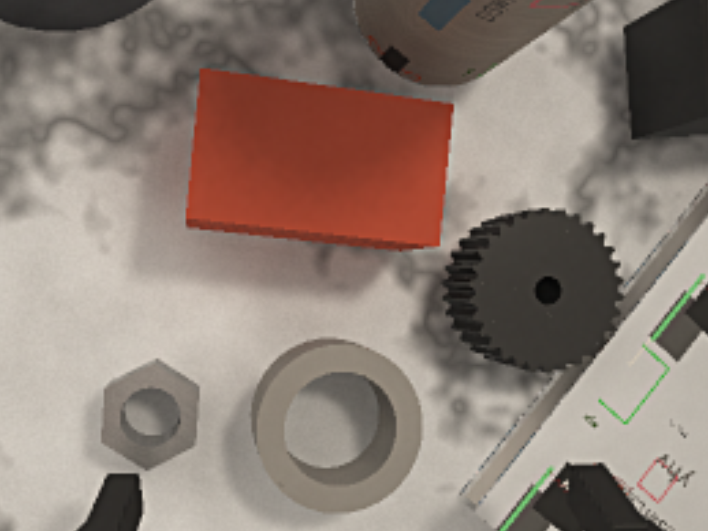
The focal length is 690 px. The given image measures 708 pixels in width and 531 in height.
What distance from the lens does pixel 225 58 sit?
0.20m

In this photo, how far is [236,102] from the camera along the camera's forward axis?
0.17 meters

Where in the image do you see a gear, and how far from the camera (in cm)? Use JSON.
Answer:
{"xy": [509, 288], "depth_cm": 20.0}

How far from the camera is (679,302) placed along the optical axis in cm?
22.2

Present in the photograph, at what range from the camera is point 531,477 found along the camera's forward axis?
0.21 m

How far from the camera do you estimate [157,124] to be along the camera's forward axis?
0.654ft

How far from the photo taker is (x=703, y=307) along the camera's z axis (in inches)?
8.81

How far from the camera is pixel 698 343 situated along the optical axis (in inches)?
8.78

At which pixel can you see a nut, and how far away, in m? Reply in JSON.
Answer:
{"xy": [138, 442], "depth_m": 0.186}

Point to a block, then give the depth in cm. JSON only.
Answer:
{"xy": [318, 162], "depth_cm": 17.5}

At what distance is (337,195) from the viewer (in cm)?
17.6
